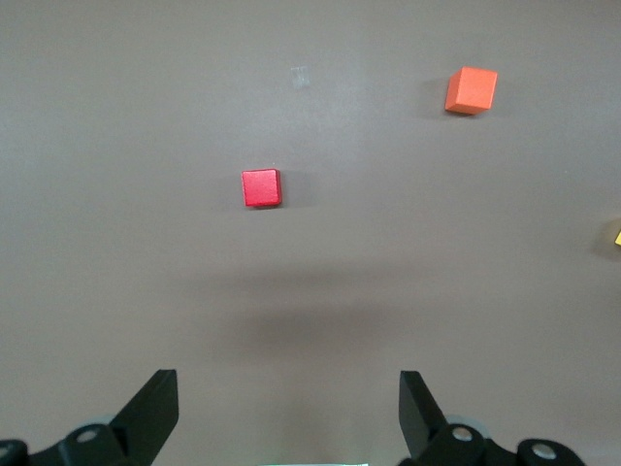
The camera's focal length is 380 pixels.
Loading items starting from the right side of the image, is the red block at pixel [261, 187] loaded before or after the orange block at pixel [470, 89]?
after
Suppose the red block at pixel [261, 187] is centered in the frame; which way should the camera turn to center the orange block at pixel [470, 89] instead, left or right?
right
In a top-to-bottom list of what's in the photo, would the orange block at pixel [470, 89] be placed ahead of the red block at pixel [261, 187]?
yes
